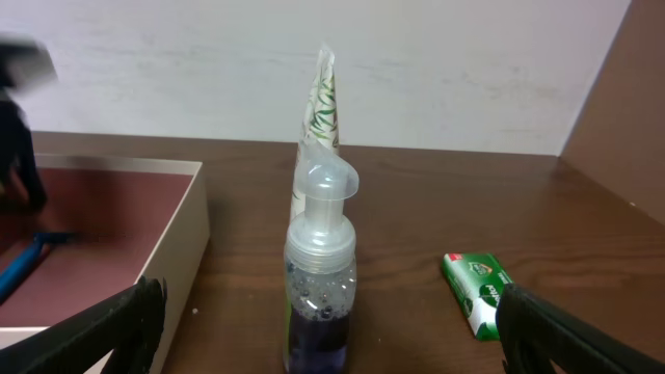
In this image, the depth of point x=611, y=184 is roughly 21.9in.
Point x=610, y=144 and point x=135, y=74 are 30.9in apart.
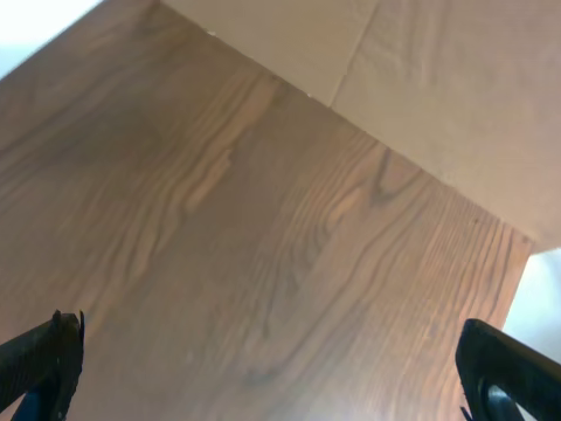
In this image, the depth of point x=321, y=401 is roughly 18.3in.
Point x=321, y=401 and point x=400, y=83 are 16.2in apart.
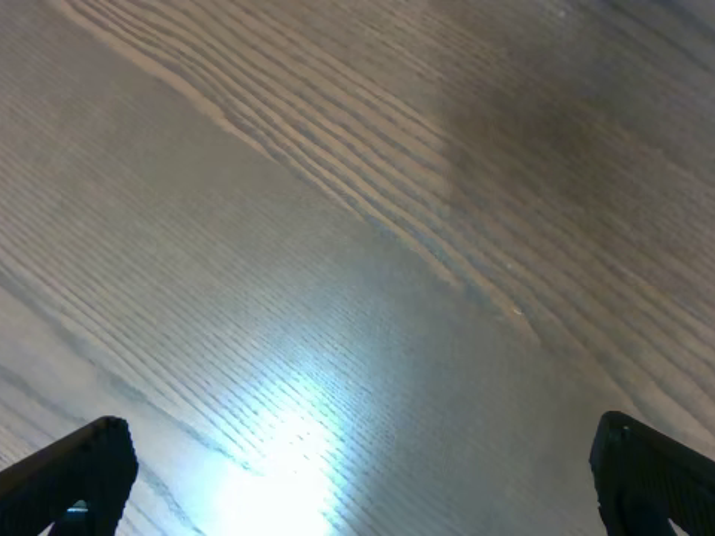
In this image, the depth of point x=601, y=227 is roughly 12.2in.
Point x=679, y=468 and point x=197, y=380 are 12.5in apart.
